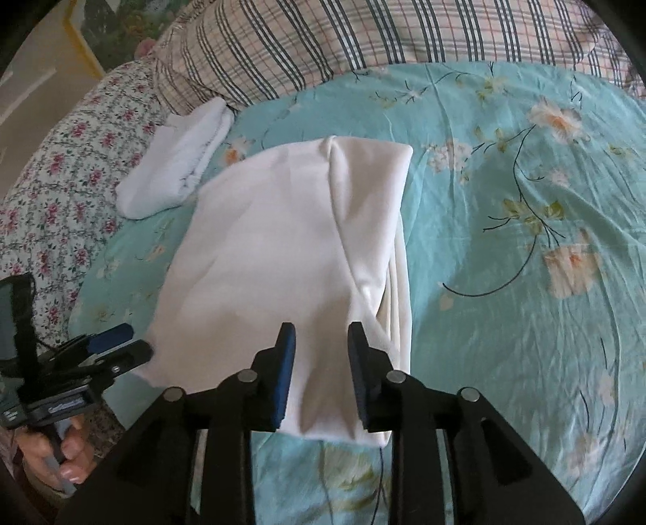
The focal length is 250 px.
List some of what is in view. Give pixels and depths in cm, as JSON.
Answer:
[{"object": "folded towel", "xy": [178, 162], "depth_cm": 45.5}, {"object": "folded white garment", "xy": [283, 258], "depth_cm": 19.7}]

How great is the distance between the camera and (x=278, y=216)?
0.225 meters

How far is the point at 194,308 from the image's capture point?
182 mm

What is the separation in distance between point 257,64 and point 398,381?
2.008ft

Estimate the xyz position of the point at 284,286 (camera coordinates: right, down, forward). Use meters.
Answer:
(-0.026, 0.015, 0.182)

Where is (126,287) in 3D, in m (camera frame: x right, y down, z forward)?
(-0.380, 0.042, 0.377)

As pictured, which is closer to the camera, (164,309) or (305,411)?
(305,411)

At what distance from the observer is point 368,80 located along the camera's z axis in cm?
36.0

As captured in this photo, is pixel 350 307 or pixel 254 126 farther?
pixel 254 126

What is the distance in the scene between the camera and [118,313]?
0.343 meters

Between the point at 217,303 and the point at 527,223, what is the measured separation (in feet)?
0.895

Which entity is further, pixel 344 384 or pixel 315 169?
pixel 315 169

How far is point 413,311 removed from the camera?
180 mm

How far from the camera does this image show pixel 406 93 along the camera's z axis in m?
0.317

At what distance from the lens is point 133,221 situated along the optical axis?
53.3 cm

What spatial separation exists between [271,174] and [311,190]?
0.059 m

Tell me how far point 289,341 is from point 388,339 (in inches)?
2.41

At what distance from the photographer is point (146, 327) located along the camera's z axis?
11.32 inches
